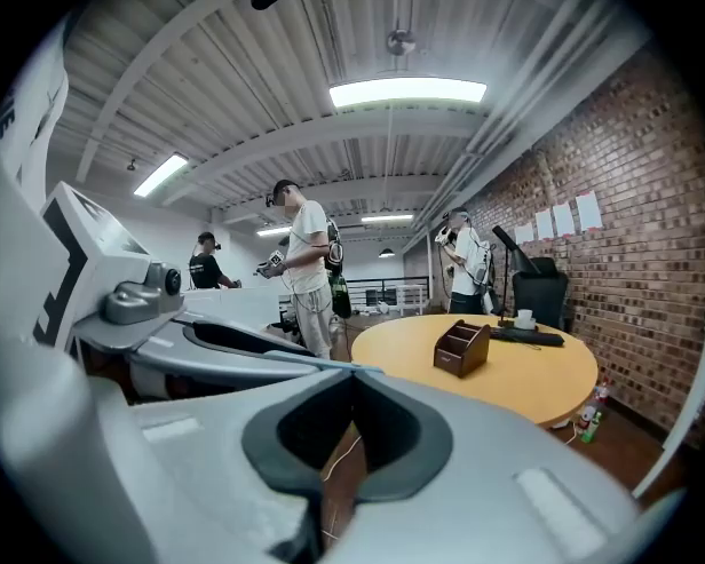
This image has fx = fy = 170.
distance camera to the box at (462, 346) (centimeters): 43.3
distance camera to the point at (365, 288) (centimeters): 477.6
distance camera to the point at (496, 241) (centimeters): 211.1
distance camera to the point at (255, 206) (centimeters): 349.5
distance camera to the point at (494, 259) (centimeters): 217.6
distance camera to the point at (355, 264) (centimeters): 505.6
